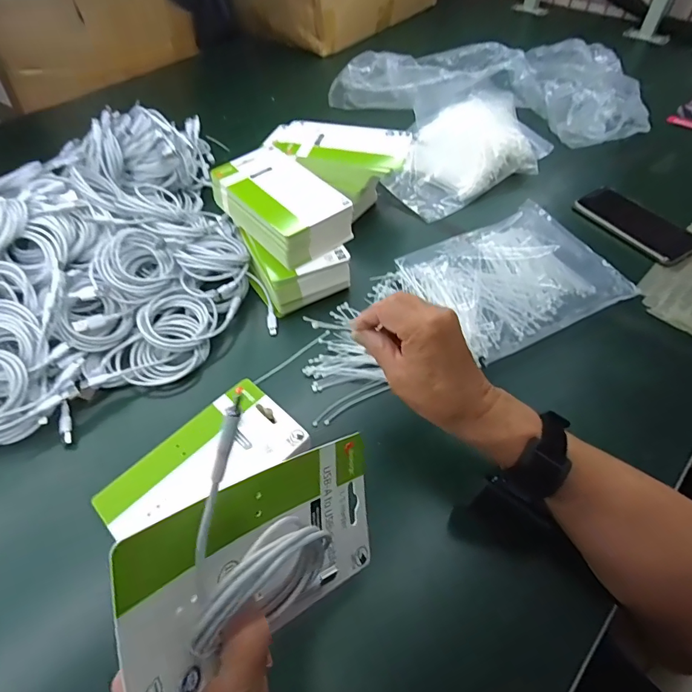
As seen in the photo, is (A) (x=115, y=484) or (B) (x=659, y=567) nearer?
(B) (x=659, y=567)

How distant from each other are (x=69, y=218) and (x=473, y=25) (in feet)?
3.649

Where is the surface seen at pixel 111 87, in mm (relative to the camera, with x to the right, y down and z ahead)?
(-521, -575, 961)

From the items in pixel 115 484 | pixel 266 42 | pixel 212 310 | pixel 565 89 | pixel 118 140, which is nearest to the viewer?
pixel 115 484

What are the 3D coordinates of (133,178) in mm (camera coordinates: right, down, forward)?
(-299, -235, 608)

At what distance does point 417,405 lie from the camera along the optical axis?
0.361m

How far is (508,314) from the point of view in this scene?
0.525 metres

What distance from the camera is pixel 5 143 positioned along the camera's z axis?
88.2cm

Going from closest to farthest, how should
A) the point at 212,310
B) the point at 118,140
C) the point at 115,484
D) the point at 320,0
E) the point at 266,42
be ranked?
the point at 115,484, the point at 212,310, the point at 118,140, the point at 320,0, the point at 266,42

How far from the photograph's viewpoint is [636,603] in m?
0.331

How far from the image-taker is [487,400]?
1.144 ft

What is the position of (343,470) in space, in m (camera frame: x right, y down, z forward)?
(-0.001, 0.088, 0.306)

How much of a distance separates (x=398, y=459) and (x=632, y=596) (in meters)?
0.213

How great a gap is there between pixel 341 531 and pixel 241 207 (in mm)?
397

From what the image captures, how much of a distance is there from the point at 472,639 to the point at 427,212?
548 millimetres

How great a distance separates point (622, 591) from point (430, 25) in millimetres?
1306

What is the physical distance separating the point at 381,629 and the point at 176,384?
0.331 metres

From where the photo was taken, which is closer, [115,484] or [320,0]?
[115,484]

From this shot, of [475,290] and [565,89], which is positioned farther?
[565,89]

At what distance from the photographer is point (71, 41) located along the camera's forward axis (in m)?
0.863

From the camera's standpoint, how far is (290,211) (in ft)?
1.718

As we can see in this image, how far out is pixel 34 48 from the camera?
848mm

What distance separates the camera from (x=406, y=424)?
445 mm
